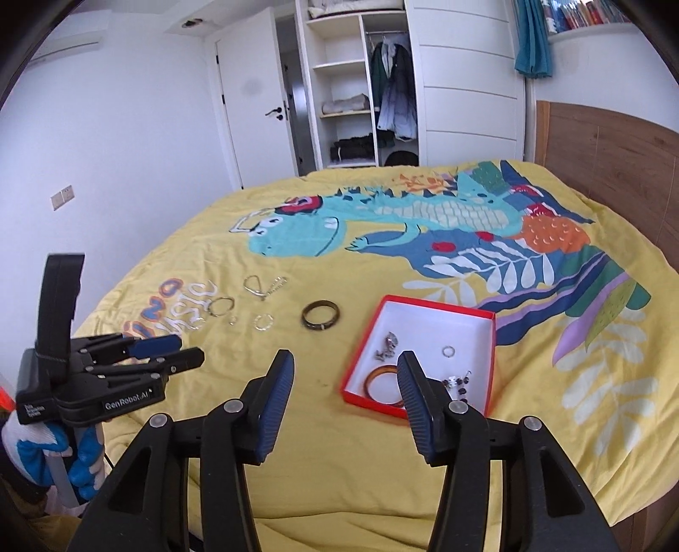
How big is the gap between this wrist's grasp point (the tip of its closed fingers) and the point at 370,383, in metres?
0.270

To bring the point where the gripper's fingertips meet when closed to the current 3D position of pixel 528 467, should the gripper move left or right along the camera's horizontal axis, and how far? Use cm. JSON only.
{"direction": "right", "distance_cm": 4.7}

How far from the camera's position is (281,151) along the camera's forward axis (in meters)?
1.868

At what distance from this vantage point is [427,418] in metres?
0.071

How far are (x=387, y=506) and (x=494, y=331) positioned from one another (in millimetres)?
301

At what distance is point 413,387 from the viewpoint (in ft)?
0.287

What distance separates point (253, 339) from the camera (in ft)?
1.549

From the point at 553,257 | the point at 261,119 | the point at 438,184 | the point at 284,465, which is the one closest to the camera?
the point at 284,465

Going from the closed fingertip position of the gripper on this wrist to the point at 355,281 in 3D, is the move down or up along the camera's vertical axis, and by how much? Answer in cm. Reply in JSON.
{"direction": "up", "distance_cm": 5.4}

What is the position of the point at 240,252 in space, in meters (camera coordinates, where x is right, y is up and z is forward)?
(-0.316, 0.112, 0.742)

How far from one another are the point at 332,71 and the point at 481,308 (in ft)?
6.246

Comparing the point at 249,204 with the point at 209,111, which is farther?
the point at 209,111

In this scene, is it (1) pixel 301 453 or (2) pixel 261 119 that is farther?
(2) pixel 261 119

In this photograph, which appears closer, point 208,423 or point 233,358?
point 208,423

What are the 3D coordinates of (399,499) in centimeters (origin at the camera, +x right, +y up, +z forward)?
(6.4, -24.8, 23.3)

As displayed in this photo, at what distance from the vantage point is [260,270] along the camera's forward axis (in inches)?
25.53

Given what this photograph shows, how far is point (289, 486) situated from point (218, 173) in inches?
104.10

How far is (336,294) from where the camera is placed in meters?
0.547

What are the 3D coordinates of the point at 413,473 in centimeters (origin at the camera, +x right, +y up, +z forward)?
(8.3, -22.2, 25.3)

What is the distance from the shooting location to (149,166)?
4.530 feet

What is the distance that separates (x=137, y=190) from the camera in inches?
52.33

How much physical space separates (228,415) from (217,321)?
52.1 centimetres

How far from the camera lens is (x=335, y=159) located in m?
1.748

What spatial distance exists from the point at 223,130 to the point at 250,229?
1.972 m

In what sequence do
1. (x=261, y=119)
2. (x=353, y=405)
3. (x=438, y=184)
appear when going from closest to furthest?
1. (x=353, y=405)
2. (x=438, y=184)
3. (x=261, y=119)

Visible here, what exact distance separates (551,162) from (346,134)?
1.495 meters

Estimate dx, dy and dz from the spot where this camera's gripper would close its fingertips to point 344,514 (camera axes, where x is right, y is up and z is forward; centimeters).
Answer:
(-0.3, -23.0, 9.6)
